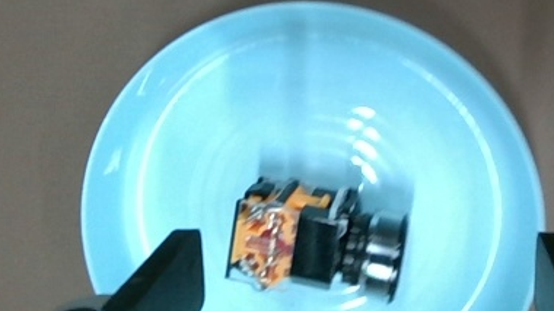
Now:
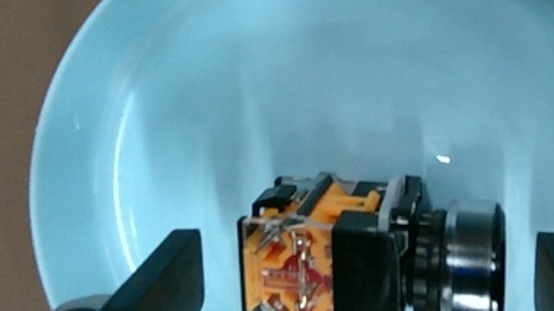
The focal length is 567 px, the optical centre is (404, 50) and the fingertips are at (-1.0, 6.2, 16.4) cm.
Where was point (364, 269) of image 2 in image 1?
[315, 244]
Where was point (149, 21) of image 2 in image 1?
[173, 80]
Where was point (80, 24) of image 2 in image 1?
[124, 85]
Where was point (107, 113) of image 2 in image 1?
[139, 140]
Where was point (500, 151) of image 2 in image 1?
[413, 181]
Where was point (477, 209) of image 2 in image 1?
[392, 216]
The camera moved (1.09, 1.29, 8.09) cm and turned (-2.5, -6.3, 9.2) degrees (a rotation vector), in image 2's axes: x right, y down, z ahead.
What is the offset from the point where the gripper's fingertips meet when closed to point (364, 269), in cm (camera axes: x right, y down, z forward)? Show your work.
Match in image 1: (315, 244)
Lens distortion: small
With the camera's turn undone = (315, 244) rotated by (2.5, 6.3, -9.2) degrees = (408, 222)
Shift in y = 222 - 269 = -47 px
Pixels from centre = 222 - 50 = 172 px
Depth = (focal length × move down - pixels from centre × move ahead) / shift = (567 × 1.29 - 172 × 8.09) / (-47) = (731.43 - 1391.48) / (-47) = -660.05 / (-47) = 14.0 cm
Right of the camera = (x - centre x) × depth / focal length = (364 - 404) × 14.0 / 567 = -1.0 cm
Down from the camera = (y - centre y) × depth / focal length = (269 - 50) × 14.0 / 567 = 5.4 cm
Offset = (right, down, depth) - fingertips = (-1.0, 5.4, 14.0) - (-1.0, 6.2, 16.4) = (0.0, -0.8, -2.4) cm
Is that point where the fingertips would close? yes
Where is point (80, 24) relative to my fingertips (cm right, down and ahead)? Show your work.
Match in image 1: (124, 85)
Lens distortion: small
With the camera's turn undone = (124, 85) rotated by (2.5, 6.3, -9.2) degrees = (205, 97)
Shift in x = 205 - 80 = 125 px
Pixels from centre = 205 - 404 = -199 px
Depth = (focal length × move right - pixels from centre × move ahead) / shift = (567 × 1.09 - (-199) × 8.09) / 125 = (618.03 - (-1609.91)) / 125 = 2227.94 / 125 = 17.8 cm
Right of the camera = (x - centre x) × depth / focal length = (80 - 404) × 17.8 / 567 = -10.2 cm
Down from the camera = (y - centre y) × depth / focal length = (24 - 50) × 17.8 / 567 = -0.8 cm
Offset = (right, down, depth) - fingertips = (-10.2, -0.8, 17.8) - (-1.0, 6.2, 16.4) = (-9.2, -7.0, 1.4) cm
Is that point where the fingertips would close? no
